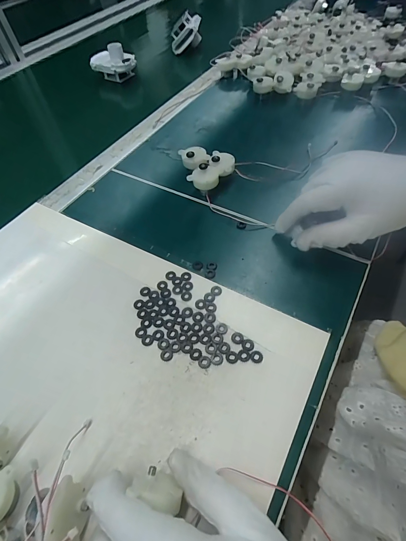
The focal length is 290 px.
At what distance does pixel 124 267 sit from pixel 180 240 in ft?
0.227

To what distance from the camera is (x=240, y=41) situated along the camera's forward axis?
632 millimetres

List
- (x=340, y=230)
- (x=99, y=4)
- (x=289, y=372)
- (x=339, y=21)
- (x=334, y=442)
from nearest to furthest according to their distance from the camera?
(x=289, y=372) < (x=340, y=230) < (x=334, y=442) < (x=339, y=21) < (x=99, y=4)

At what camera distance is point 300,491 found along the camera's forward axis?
0.334m

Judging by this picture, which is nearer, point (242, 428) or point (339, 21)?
point (242, 428)

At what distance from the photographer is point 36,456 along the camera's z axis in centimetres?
21.5

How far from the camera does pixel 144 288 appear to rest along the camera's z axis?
295 mm

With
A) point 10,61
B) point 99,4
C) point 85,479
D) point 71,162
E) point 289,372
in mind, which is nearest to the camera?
point 85,479

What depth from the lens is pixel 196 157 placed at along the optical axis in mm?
374

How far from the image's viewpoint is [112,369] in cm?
25.0

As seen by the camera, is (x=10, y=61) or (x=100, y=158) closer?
(x=100, y=158)

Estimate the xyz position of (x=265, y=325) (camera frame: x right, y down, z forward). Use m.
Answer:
(0.056, 0.050, 0.264)

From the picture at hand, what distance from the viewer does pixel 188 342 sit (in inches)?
10.19

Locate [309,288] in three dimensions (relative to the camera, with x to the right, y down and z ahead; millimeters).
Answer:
(105, 17, 289)

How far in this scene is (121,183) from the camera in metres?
0.398

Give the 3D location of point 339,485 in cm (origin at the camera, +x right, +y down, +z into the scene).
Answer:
(13.9, 22.0, 30.0)

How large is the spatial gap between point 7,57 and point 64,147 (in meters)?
0.219

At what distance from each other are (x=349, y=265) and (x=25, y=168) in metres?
0.924

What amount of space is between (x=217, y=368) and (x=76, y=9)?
1.398 metres

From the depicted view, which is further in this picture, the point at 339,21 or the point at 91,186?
the point at 339,21

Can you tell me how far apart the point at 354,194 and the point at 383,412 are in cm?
20.6

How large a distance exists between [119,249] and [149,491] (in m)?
0.227

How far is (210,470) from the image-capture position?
197 mm
